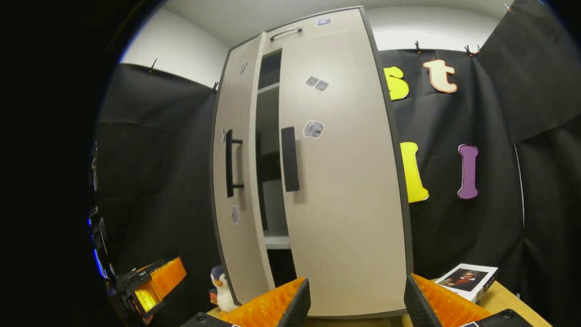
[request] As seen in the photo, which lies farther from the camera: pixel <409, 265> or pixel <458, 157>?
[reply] pixel <458, 157>
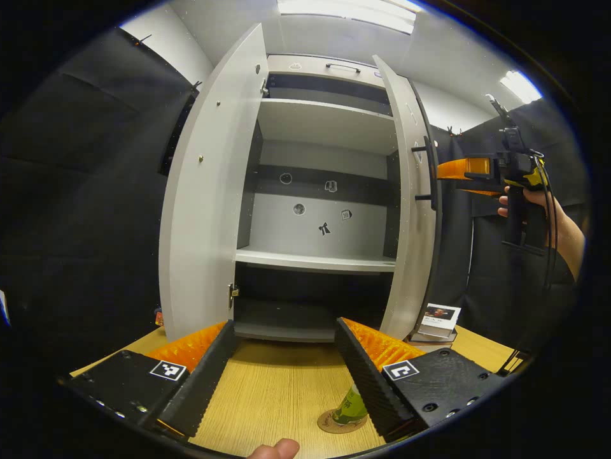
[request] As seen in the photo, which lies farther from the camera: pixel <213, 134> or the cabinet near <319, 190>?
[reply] the cabinet near <319, 190>
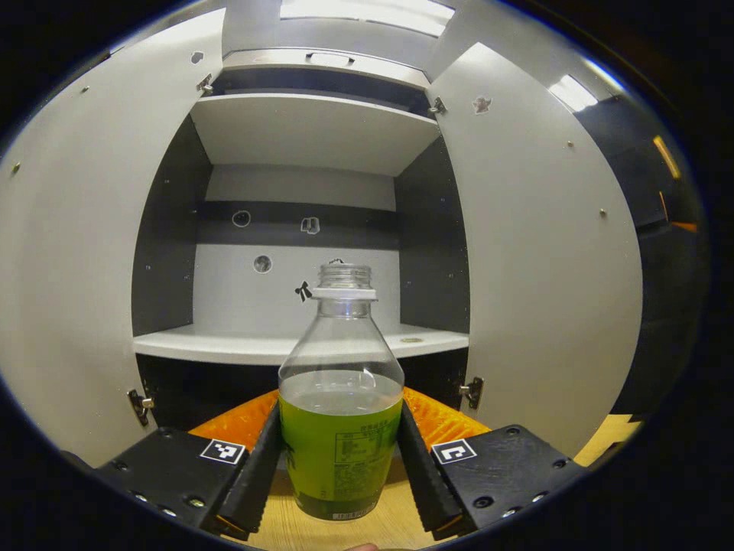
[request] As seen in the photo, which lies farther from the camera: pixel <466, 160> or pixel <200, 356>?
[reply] pixel <466, 160>
